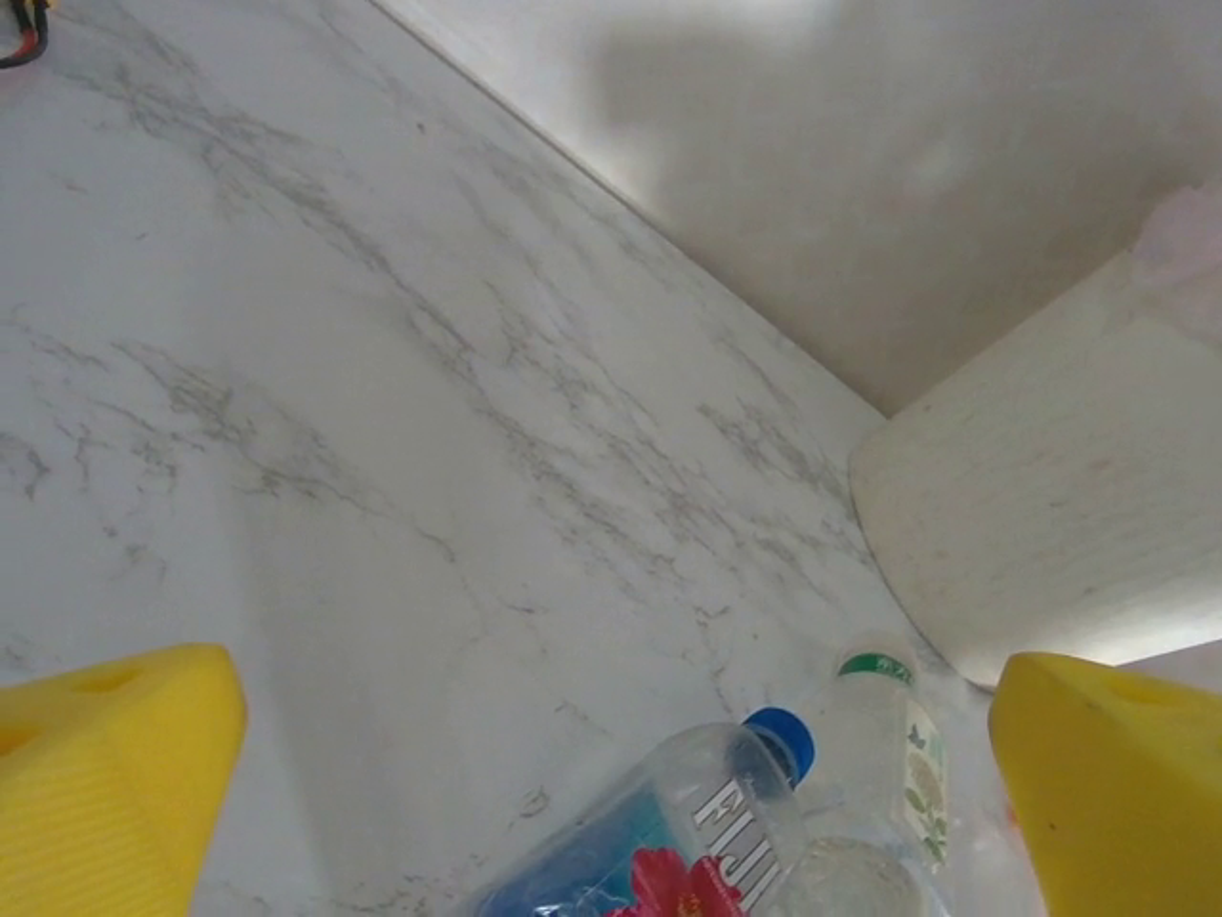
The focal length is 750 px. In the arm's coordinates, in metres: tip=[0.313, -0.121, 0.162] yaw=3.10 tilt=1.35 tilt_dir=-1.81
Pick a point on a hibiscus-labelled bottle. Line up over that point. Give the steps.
Hibiscus-labelled bottle: at (697, 831)
Spot straight below the gripper: (208, 897)
Gap right in the picture ~ 0.116 m
Gap up in the picture ~ 0.027 m
Picture right, in the arm's axes = (cos(yaw), sin(yaw)) = (cos(3.10), sin(3.10)) = (-0.999, 0.042)
Picture up, in the arm's axes = (-sin(yaw), cos(yaw)) = (-0.042, -0.999)
Move = gap right * picture right + gap up * picture up = 0.116 * (-0.999, 0.042) + 0.027 * (-0.042, -0.999) = (-0.117, -0.022) m
Goal = tip + move = (0.313, -0.121) + (-0.117, -0.022) = (0.196, -0.143) m
Distance to move = sqrt((-0.117)**2 + (-0.022)**2) = 0.119 m
Lined up before the move (within 0.02 m)? 0.119 >= 0.02, so no
